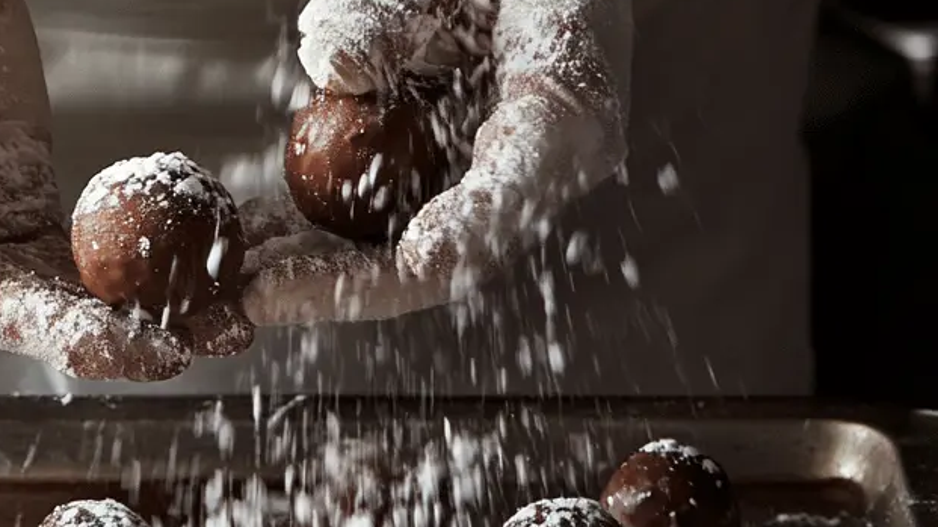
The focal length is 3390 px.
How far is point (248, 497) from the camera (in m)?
1.04
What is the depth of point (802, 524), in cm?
102.8
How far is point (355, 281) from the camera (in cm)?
91.1
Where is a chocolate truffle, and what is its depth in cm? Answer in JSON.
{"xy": [157, 236], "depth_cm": 90.1}
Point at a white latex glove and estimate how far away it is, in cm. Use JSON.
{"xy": [509, 0], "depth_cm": 95.0}
